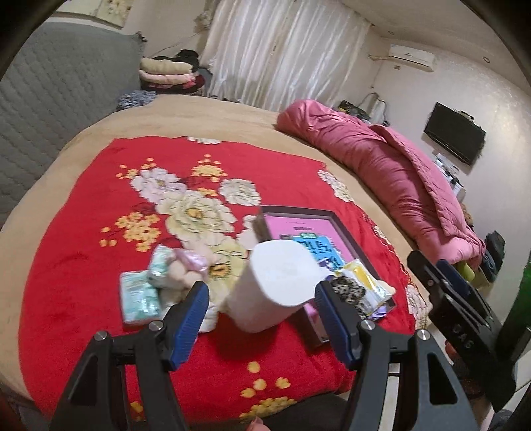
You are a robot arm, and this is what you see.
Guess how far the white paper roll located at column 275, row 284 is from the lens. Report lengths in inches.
8.3
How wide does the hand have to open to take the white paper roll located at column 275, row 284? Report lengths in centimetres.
7.8
